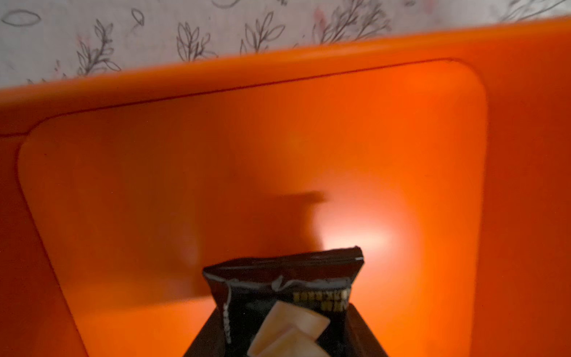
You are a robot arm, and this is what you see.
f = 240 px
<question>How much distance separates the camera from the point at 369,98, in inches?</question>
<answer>Looks like 3.7 in.</answer>
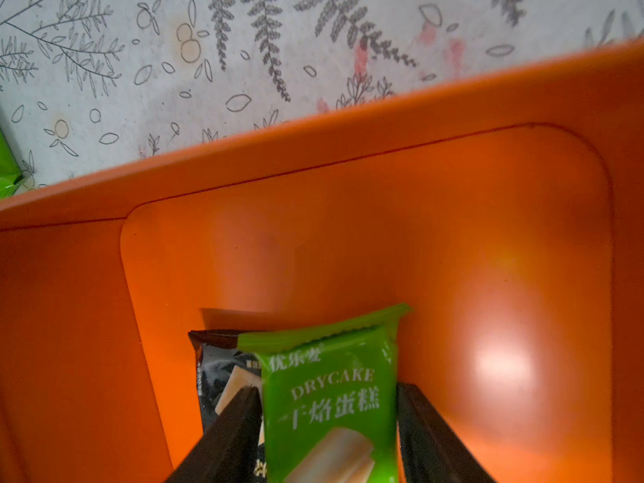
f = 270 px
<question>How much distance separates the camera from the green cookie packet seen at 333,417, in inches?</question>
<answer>Looks like 3.2 in.</answer>
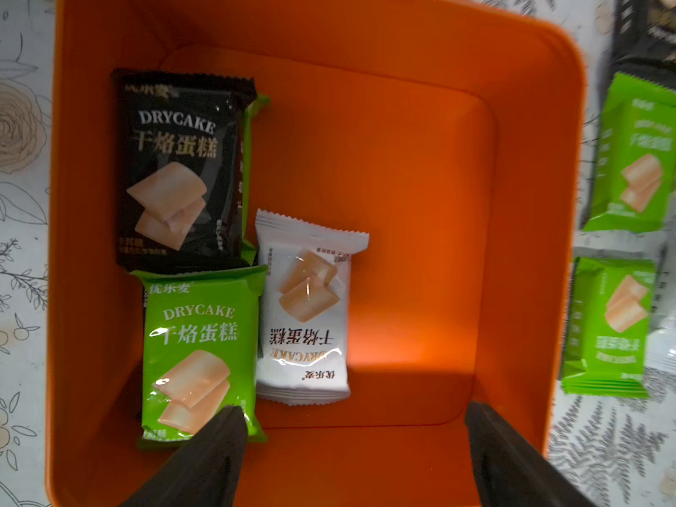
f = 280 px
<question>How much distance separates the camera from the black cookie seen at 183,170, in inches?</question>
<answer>Looks like 4.6 in.</answer>
